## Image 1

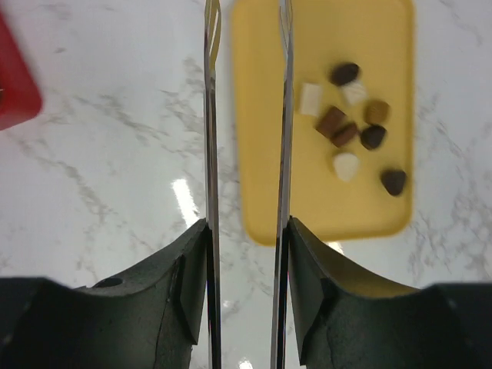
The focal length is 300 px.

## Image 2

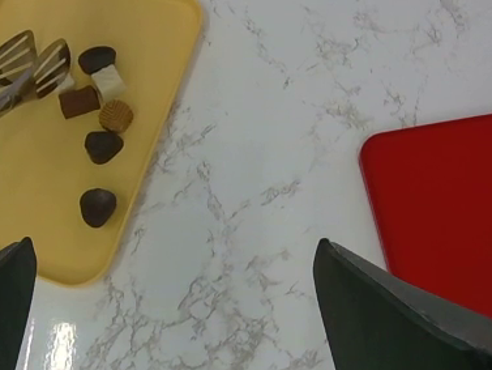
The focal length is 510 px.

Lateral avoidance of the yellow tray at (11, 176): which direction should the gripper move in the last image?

Right.

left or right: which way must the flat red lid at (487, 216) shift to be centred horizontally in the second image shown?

Left.

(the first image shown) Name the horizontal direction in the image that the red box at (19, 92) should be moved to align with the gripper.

Right.

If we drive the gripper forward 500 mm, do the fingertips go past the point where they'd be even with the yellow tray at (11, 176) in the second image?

Yes.

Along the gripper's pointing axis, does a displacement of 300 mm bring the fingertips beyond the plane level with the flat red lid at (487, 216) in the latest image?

Yes.

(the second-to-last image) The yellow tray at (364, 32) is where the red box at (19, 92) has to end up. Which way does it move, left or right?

Right.

